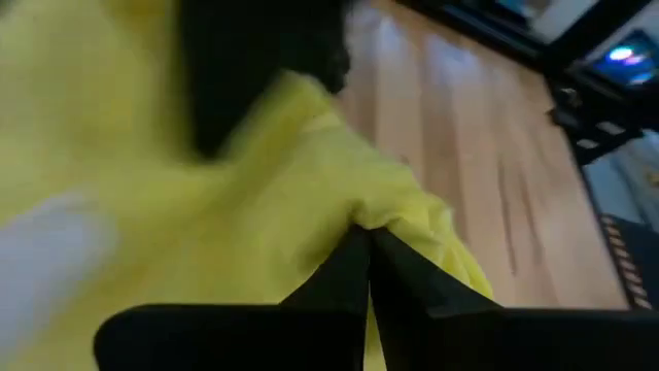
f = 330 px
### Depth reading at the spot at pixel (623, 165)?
It's 2128 mm away.

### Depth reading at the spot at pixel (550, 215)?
It's 343 mm away.

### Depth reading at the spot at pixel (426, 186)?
It's 297 mm away.

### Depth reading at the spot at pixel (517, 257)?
It's 294 mm away.

